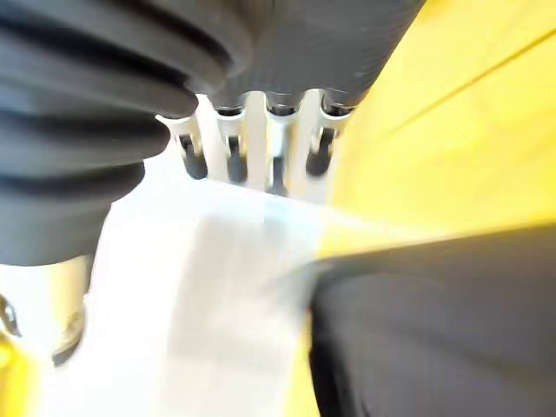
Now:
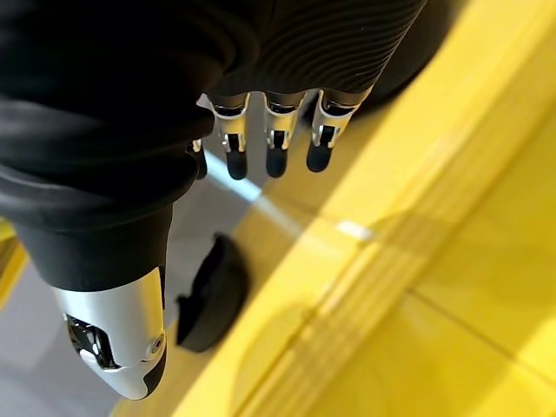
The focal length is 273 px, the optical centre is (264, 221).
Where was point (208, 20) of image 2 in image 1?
on the gripper
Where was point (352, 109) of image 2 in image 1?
on the gripper
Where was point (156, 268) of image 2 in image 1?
on the gripper
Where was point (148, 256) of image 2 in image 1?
on the gripper
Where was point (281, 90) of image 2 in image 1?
on the gripper
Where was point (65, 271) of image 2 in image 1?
on the gripper
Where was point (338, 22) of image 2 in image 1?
on the gripper
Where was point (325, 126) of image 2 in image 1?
on the gripper
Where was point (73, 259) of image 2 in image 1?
on the gripper
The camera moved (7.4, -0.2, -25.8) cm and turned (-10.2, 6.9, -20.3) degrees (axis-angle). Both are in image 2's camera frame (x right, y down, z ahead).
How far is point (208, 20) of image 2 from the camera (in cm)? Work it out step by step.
Same point in image 1: it moves with the camera, so can't triangulate
Depth ≈ 4.9 cm
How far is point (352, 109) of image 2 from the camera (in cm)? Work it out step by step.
Same point in image 1: it moves with the camera, so can't triangulate
Depth ≈ 14.1 cm
